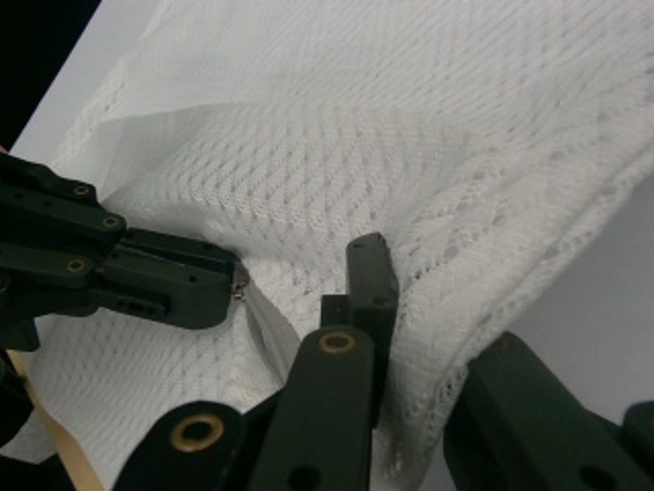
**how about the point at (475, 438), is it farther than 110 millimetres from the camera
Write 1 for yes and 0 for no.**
0

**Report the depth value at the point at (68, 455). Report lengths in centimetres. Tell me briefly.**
The depth of the point at (68, 455) is 22.4 centimetres.

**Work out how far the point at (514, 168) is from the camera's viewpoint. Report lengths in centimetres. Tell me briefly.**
The point at (514, 168) is at a depth of 9.3 centimetres.

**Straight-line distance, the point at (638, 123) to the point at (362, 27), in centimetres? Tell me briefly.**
The straight-line distance between the point at (638, 123) and the point at (362, 27) is 15.6 centimetres.

